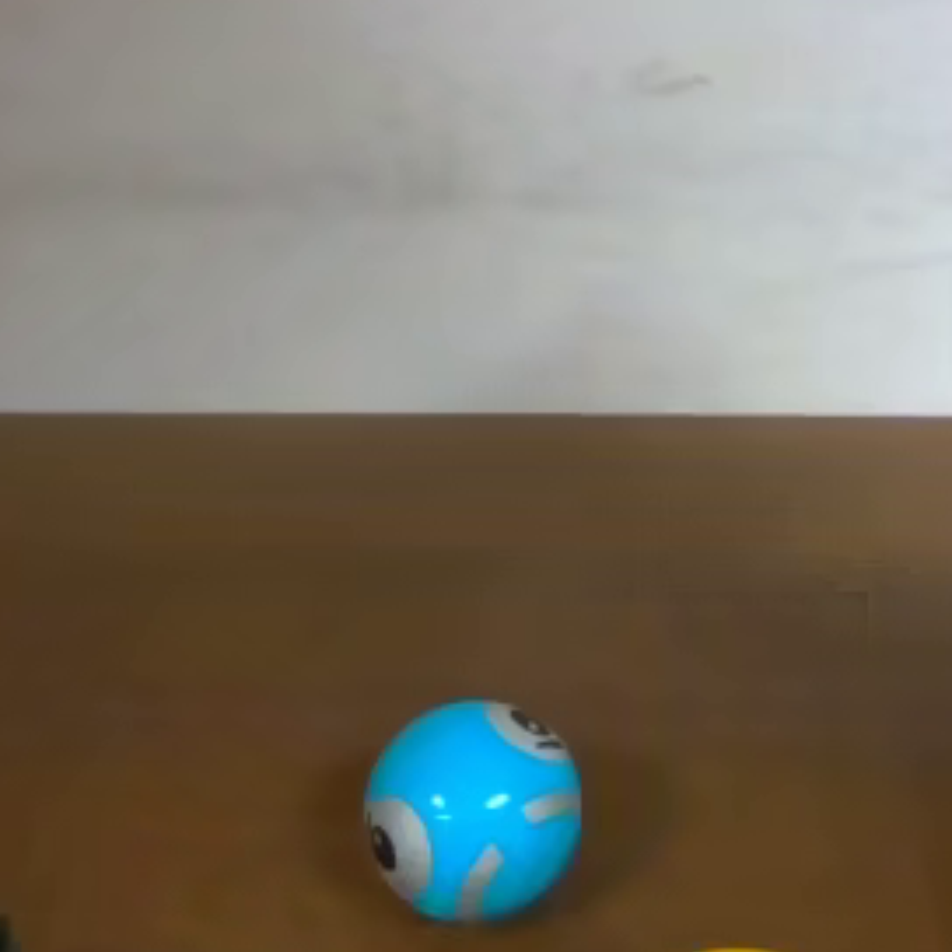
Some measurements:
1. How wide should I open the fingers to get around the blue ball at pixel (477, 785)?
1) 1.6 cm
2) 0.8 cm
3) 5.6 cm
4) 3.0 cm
3
